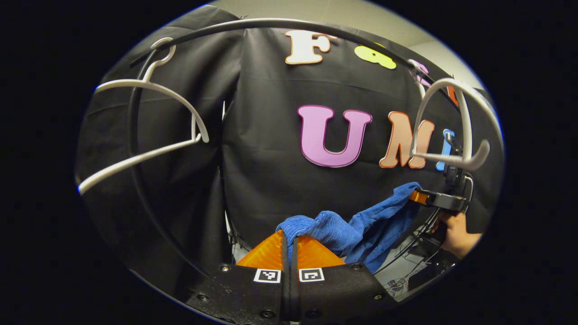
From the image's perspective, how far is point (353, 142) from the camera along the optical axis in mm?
571

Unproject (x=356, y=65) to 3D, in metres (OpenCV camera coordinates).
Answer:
(0.298, -0.505, 0.446)

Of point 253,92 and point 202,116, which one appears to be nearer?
point 202,116

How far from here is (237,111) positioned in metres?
0.545

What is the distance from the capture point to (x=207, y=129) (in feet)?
1.527

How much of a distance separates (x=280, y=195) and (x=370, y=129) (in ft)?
1.715

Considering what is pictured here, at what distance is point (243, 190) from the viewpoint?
63.3cm

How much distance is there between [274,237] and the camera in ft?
0.392

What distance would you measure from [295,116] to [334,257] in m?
0.563

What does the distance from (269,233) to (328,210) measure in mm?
339

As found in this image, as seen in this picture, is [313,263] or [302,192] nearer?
[313,263]

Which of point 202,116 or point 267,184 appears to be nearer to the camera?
point 202,116

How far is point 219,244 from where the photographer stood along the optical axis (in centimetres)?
56.4

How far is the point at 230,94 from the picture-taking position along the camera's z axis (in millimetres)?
503

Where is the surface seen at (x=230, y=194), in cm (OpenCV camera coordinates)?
(-28.4, 16.1, 64.4)

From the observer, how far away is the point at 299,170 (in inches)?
24.22

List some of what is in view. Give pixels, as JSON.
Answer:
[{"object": "blue knitted garment", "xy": [361, 223]}, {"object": "black rail", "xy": [270, 23]}, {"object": "bare white hanger", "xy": [460, 121]}, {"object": "pale floor", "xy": [402, 271]}]

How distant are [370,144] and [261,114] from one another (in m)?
0.491
